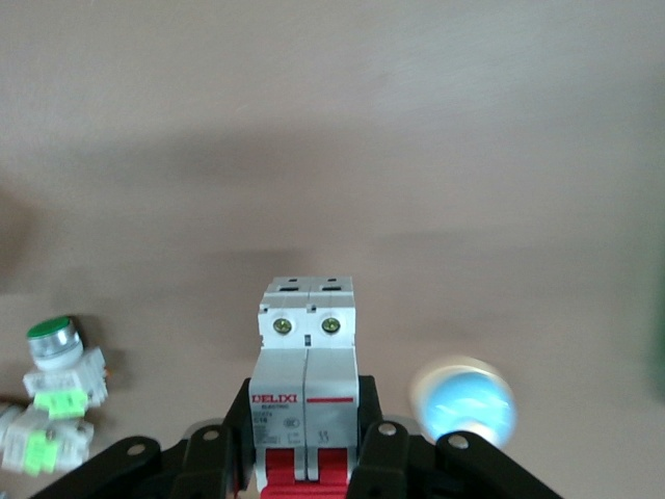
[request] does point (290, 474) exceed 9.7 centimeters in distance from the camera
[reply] Yes
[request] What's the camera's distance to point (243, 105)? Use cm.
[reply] 23.3 centimeters
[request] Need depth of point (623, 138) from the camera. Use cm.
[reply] 23.7 centimeters
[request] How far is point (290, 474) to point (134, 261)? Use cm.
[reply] 19.0 centimeters
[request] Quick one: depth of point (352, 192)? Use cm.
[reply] 25.0 centimeters
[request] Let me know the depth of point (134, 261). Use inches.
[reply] 10.5 inches
